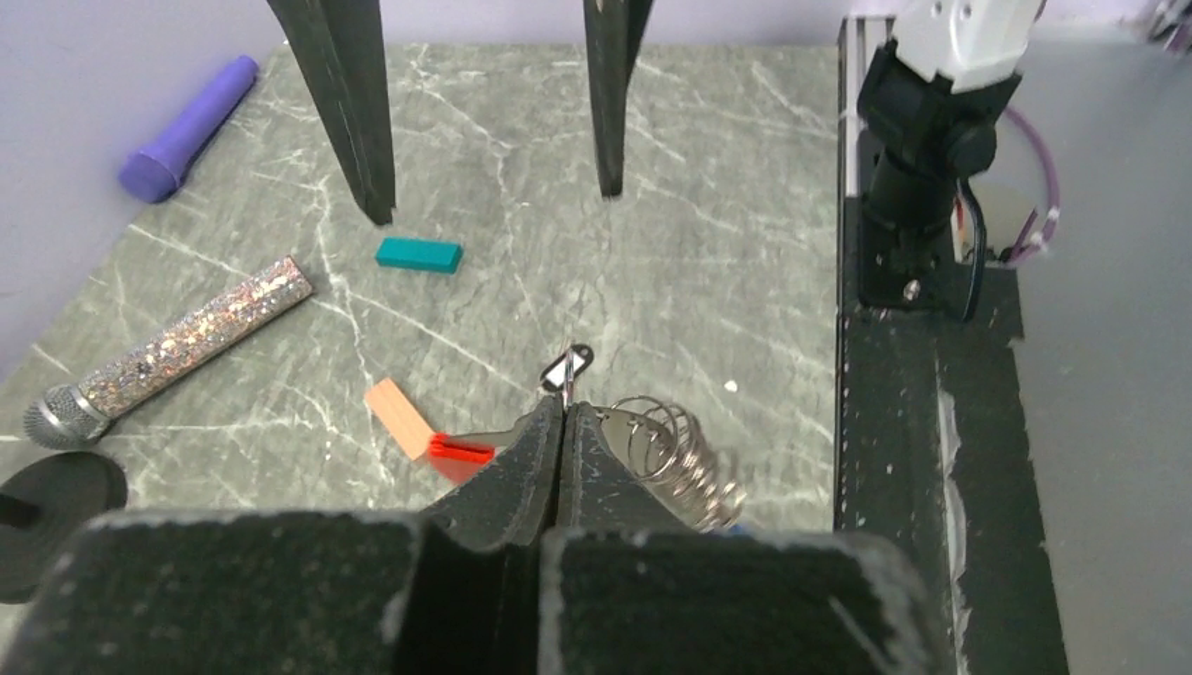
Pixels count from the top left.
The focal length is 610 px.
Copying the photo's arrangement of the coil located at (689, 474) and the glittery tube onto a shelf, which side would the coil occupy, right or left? Right.
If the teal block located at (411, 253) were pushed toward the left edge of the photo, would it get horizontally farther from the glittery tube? No.
